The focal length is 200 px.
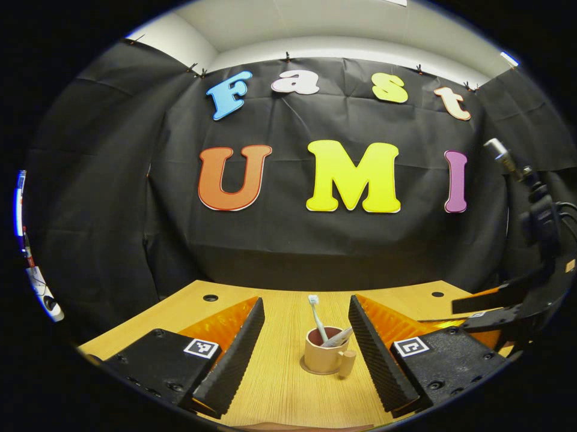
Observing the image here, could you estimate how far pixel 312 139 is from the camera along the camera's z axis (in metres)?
0.669

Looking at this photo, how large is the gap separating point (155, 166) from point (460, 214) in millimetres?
1273

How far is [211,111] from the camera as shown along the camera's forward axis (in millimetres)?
713

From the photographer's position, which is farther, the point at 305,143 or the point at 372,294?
the point at 305,143

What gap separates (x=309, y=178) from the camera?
26.27 inches

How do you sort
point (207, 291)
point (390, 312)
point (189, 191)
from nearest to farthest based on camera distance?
point (390, 312) → point (207, 291) → point (189, 191)

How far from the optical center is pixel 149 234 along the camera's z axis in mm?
594

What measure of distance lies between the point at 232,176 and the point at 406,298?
79.7cm

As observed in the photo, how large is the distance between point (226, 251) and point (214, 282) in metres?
0.169

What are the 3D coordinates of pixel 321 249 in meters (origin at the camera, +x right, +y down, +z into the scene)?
(0.113, 0.132, 0.652)

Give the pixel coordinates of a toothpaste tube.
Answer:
(338, 337)

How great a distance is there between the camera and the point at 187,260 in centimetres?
67.7

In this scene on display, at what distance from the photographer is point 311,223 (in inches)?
26.01

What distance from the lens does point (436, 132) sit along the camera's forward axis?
57.2 centimetres

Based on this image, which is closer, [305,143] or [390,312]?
[390,312]

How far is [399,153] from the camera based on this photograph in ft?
2.017

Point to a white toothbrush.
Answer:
(317, 317)

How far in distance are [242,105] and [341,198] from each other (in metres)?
0.635

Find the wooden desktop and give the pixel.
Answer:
(281, 390)

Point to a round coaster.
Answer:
(308,367)

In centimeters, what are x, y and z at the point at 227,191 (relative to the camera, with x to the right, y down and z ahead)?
(-22.8, -10.5, 68.4)
